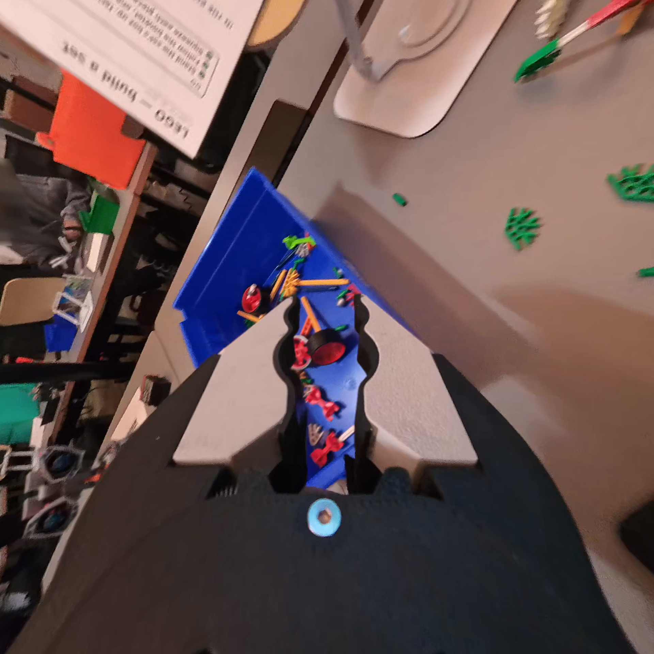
Estimate how far from the lens the orange box at pixel (92, 130) is. No need to be exact.
Answer: 1.19 meters
Tell me how far into the scene the spot at pixel (209, 384) sits, measured from the camera. No need to be exact.
Answer: 0.08 meters
The spot at pixel (419, 595): less than 0.087 meters from camera? Answer yes or no.
Answer: yes
Tell me: the spot at pixel (249, 93) or the spot at pixel (389, 282), which is nearer the camera?
Answer: the spot at pixel (389, 282)
Is the spot at pixel (272, 273) located more distant from the camera compared to the spot at pixel (634, 452)? Answer yes or no.
Answer: yes
Length of the straight line joining the orange box at pixel (92, 130) and the spot at pixel (272, 273)? No need to be exact.
Answer: 1.44 meters
For the log: distance between the spot at pixel (634, 452) and the spot at pixel (389, 282)? No need to be exact.
Answer: 0.22 meters
